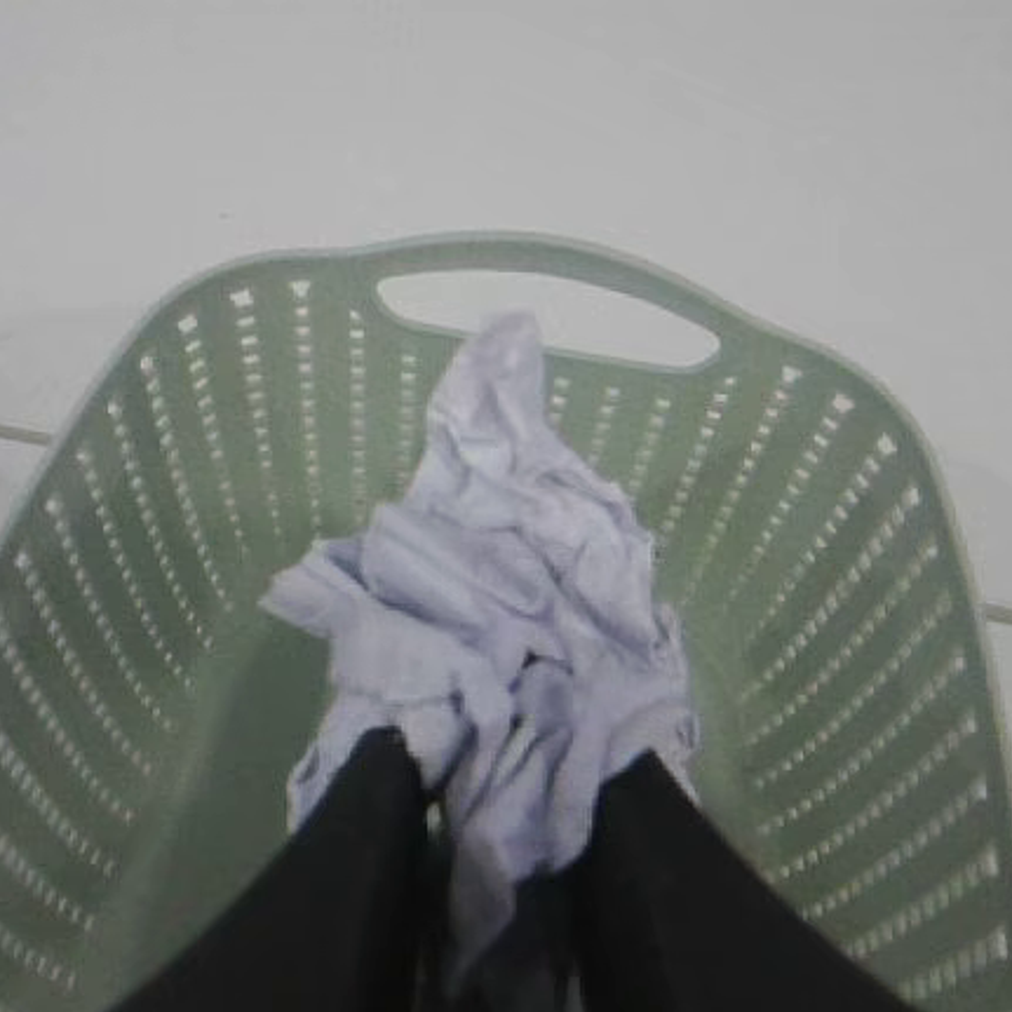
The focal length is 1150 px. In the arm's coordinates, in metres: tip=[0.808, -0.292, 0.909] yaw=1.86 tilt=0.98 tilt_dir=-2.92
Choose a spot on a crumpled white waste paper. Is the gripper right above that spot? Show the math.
Crumpled white waste paper: at (498, 611)
Going straight down, the gripper lands at: (491, 760)
Gap right in the image ≈ -0.001 m
Gap up in the image ≈ 0.011 m
Image right, in the arm's axes = (cos(yaw), sin(yaw)) = (cos(1.86), sin(1.86)) = (-0.285, 0.958)
Image up, in the arm's axes = (-sin(yaw), cos(yaw)) = (-0.958, -0.285)
Move = gap right × image right + gap up × image up = -0.001 × (-0.285, 0.958) + 0.011 × (-0.958, -0.285) = (-0.010, -0.004) m
New position = tip + move = (0.808, -0.292) + (-0.010, -0.004) = (0.798, -0.296) m
Distance to move = √((-0.010)² + (-0.004)²) = 0.011 m
Lined up (within 0.02 m)? 0.011 < 0.02, so yes
